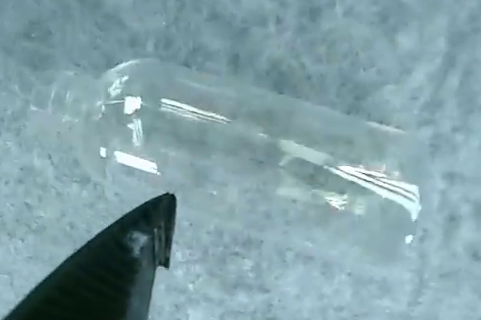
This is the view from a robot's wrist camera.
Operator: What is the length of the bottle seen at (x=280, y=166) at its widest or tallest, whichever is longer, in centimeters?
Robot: 13.8 cm.
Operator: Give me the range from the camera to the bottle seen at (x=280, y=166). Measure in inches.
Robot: 6.0 in.
